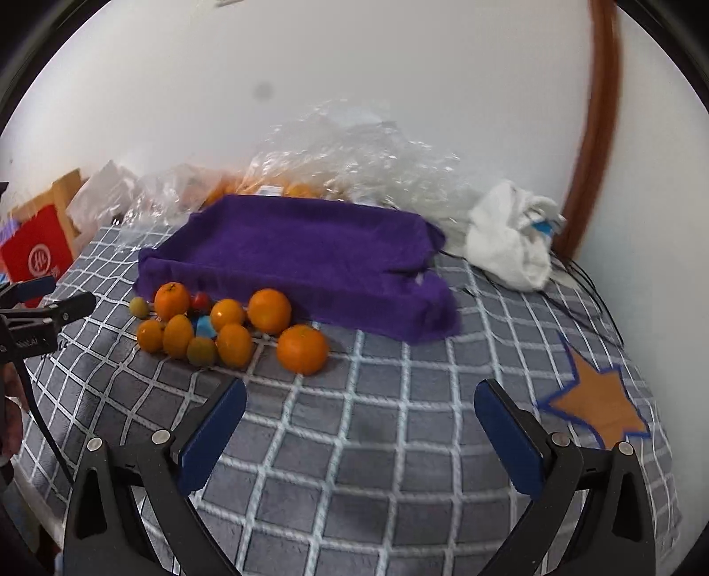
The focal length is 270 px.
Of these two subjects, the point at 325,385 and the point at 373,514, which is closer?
the point at 373,514

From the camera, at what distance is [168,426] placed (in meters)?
0.155

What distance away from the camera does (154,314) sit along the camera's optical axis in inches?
9.39

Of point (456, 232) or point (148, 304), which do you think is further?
point (456, 232)

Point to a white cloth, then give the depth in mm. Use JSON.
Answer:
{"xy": [510, 239], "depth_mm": 302}

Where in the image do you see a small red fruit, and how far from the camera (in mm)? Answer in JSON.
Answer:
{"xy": [200, 301], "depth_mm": 243}

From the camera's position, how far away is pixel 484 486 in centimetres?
14.1

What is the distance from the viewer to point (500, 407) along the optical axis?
8.3 centimetres

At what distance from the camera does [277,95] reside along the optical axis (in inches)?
16.38

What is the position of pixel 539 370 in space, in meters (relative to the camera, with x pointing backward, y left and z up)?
(-0.224, -0.179, -0.068)

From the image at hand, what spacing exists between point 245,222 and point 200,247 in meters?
0.087

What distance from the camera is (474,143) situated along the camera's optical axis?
44.7 cm

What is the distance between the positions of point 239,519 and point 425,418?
151mm

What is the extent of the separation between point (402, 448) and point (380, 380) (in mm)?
60

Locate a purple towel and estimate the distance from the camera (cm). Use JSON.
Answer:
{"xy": [306, 253], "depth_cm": 34.2}

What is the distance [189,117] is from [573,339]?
83.7 centimetres

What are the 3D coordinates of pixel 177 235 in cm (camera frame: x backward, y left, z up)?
(-30.2, 24.7, 9.0)

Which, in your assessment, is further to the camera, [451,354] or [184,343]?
[451,354]

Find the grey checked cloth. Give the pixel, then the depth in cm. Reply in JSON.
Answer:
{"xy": [377, 421], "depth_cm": 18.5}

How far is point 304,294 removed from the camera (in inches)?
9.77

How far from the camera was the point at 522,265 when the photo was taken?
30.0 cm

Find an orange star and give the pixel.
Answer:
(598, 403)
